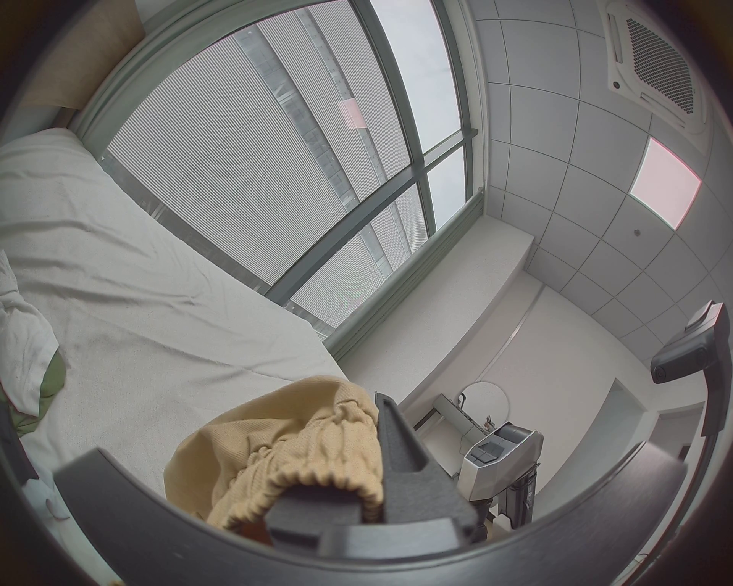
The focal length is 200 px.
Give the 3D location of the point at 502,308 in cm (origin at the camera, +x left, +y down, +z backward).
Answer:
(-194.6, 21.4, -246.1)

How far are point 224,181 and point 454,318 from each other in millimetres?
2212

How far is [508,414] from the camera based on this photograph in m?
1.844

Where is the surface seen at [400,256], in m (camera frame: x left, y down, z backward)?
(-0.371, -0.380, -2.048)

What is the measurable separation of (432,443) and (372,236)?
97.29 inches

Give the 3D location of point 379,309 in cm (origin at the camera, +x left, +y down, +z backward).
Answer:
(-14.1, 16.4, -199.9)

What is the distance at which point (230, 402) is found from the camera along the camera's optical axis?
1.242ft

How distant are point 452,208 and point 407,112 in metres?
1.331

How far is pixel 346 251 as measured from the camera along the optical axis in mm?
1562

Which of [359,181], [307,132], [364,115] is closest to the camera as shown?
[307,132]

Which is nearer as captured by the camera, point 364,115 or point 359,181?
point 364,115

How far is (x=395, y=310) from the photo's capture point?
221.8 cm

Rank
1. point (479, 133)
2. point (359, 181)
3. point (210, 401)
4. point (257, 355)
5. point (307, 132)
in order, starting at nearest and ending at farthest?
point (210, 401)
point (257, 355)
point (307, 132)
point (359, 181)
point (479, 133)

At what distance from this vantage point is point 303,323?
1453 millimetres

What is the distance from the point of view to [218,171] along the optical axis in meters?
0.754

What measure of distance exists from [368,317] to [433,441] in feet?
5.832

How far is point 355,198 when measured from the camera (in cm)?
141.8

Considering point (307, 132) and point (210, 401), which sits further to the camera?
point (307, 132)

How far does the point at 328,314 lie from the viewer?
1.810 m

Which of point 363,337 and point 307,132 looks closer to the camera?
point 307,132

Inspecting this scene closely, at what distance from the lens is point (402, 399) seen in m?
1.754

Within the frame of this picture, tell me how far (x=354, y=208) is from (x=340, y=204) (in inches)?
5.53

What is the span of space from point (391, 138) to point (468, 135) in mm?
1011
